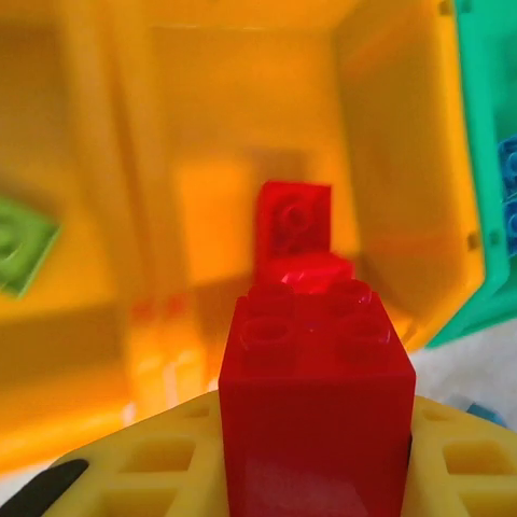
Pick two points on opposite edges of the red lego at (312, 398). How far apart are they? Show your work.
Actual size ~ 2.9 cm
Edges: (220, 398), (413, 398)
Size in pixels = 413 - 220 = 193 px
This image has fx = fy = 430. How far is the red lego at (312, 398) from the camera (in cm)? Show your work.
Depth = focal length * actual size / size in pixels = 430 * 2.9 / 193 = 6.5 cm
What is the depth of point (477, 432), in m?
0.07
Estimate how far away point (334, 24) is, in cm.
21.0
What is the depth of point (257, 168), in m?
0.21
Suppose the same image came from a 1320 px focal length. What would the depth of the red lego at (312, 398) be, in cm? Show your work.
Depth = focal length * actual size / size in pixels = 1320 * 2.9 / 193 = 19.8 cm
